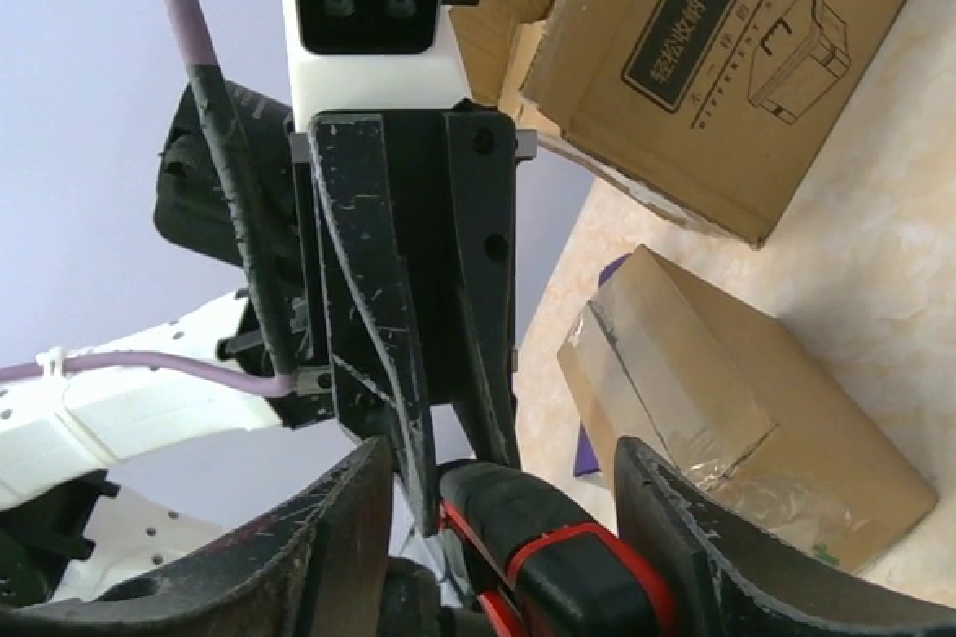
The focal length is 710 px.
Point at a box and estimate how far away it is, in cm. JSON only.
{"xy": [689, 373], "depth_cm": 33.7}
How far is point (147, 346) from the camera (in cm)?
35.9
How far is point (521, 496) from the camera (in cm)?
12.2
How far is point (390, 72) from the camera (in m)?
0.223
